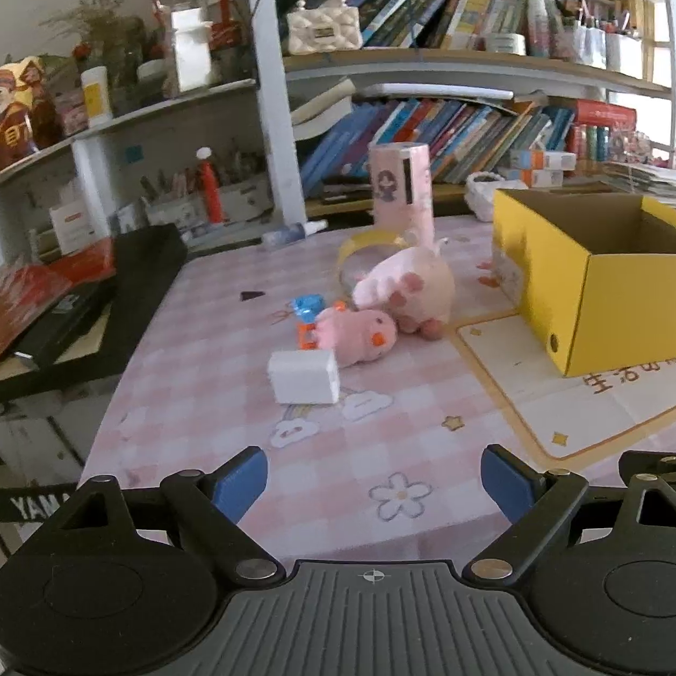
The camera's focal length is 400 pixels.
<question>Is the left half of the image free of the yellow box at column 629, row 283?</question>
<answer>yes</answer>
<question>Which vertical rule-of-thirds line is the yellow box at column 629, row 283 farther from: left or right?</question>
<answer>left</answer>
